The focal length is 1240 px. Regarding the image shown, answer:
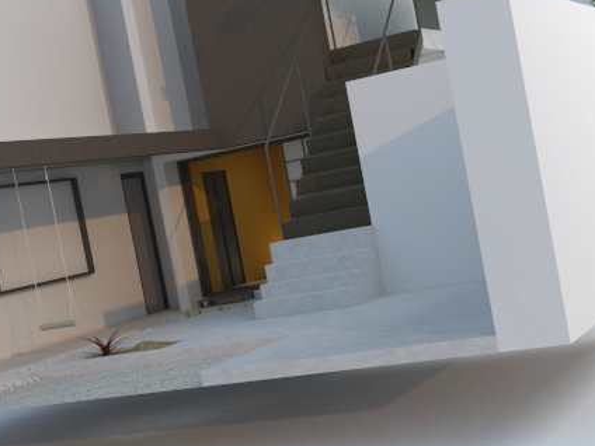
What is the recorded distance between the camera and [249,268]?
728 inches

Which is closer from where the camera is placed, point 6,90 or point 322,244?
point 322,244

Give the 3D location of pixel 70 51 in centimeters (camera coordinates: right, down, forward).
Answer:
(-306, -232, 1675)

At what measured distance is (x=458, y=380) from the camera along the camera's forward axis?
37.0ft

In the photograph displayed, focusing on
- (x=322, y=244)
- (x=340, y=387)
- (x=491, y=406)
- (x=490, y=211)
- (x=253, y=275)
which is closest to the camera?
(x=490, y=211)

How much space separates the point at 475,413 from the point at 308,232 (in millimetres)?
4250

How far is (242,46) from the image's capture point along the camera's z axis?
1577cm

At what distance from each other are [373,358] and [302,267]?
14.2ft

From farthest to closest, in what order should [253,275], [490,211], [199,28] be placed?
1. [253,275]
2. [199,28]
3. [490,211]

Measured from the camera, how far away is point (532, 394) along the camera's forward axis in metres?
9.96

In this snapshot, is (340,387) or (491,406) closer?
(491,406)

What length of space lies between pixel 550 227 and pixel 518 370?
3.43 metres

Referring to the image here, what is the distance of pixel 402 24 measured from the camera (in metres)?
18.1

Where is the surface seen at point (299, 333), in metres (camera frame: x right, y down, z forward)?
(0.02, 0.95, 10.71)

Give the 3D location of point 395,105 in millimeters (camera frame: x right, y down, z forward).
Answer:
(993, -1193, 12695)

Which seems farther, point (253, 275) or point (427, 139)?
point (253, 275)

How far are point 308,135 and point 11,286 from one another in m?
4.29

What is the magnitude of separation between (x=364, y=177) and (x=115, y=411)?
3704 millimetres

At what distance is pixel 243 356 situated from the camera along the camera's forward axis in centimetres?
972

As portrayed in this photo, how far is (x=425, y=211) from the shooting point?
41.5ft

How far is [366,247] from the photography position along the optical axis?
1281 centimetres

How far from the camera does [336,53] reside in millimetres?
15507

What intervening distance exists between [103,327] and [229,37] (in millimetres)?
4157
